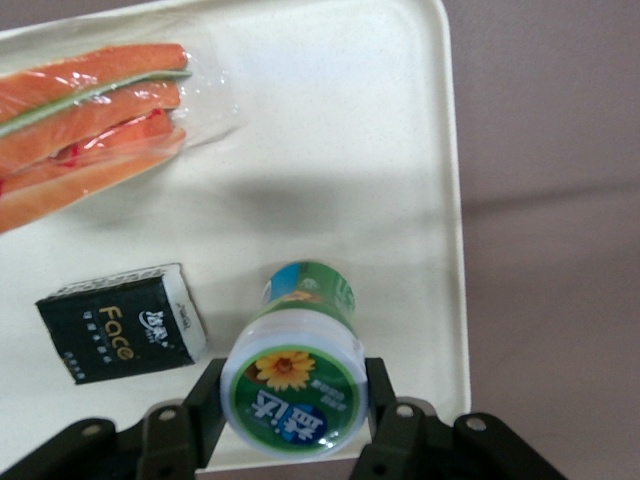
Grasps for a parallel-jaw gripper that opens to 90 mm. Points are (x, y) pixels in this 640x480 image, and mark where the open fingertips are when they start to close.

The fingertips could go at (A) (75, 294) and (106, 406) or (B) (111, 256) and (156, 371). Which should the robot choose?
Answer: B

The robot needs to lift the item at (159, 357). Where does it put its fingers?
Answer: [[90, 256], [197, 366]]

